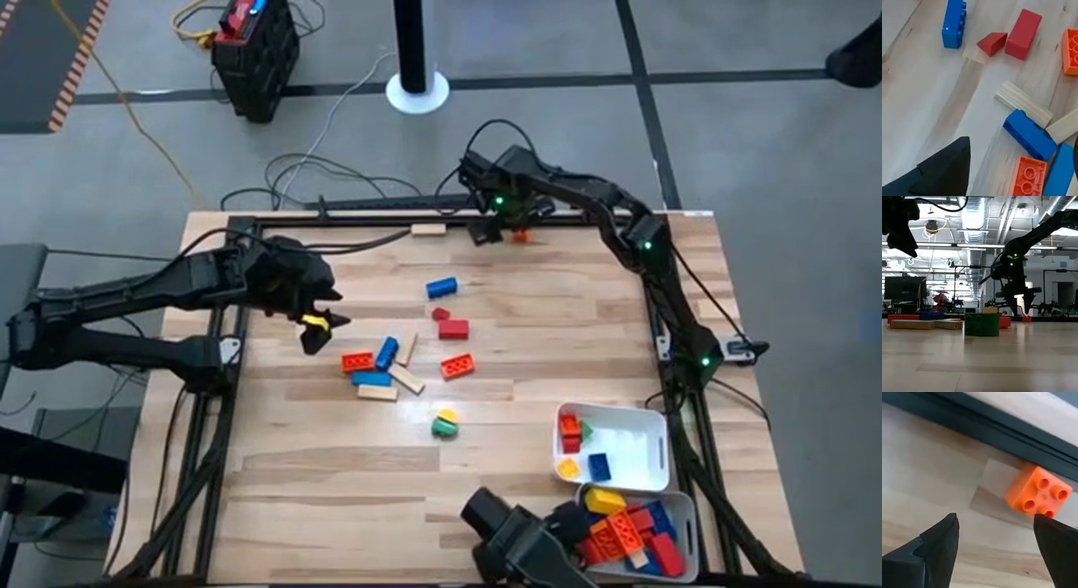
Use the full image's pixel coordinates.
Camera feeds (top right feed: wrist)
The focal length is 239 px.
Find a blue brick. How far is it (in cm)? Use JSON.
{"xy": [954, 20], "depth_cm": 30.9}
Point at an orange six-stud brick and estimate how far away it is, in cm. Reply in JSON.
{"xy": [1076, 51], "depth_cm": 33.8}
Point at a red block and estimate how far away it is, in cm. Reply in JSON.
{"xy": [1024, 33], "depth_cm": 31.8}
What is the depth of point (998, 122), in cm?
30.2
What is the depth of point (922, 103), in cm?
29.9
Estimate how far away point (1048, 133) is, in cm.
29.3
